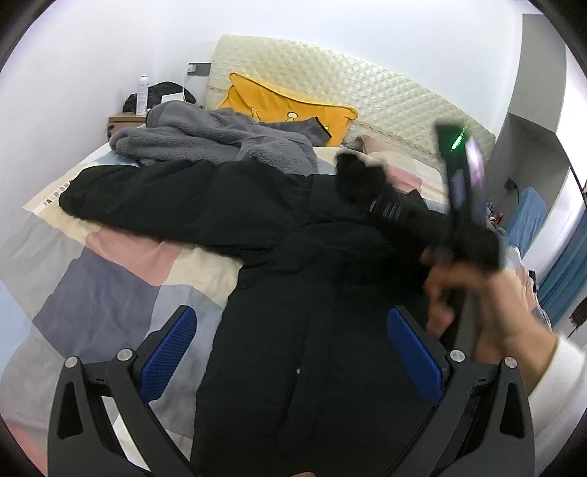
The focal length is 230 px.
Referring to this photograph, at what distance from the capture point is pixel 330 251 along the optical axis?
312 mm

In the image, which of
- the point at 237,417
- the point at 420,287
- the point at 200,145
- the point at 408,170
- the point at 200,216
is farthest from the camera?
the point at 408,170

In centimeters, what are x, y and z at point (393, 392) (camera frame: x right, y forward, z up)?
(9.2, 15.8, -13.8)

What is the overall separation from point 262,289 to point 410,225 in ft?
0.569

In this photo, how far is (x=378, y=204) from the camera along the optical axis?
0.197 metres

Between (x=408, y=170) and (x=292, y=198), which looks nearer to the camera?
(x=292, y=198)

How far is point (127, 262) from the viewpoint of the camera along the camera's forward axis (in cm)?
24.0

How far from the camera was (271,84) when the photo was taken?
931 millimetres

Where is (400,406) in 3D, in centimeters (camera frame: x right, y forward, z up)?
(9.6, 14.5, -14.7)

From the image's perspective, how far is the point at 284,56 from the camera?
84.8cm

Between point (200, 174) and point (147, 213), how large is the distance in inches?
4.40

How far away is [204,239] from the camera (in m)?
0.292

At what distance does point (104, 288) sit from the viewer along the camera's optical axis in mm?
202

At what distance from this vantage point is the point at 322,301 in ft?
0.802

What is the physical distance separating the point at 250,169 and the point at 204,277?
0.670ft

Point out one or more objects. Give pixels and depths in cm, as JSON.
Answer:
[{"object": "wooden nightstand", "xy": [125, 123], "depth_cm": 81.2}, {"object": "white bottle", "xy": [142, 94], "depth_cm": 74.8}, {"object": "yellow pillow", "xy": [279, 106], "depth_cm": 91.1}, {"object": "grey fleece garment", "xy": [220, 141], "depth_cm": 51.6}, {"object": "black bag", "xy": [165, 92], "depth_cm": 96.5}, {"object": "black puffer jacket", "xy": [300, 294], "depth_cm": 25.3}]

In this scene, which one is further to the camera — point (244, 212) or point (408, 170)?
point (408, 170)

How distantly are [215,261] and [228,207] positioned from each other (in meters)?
0.086
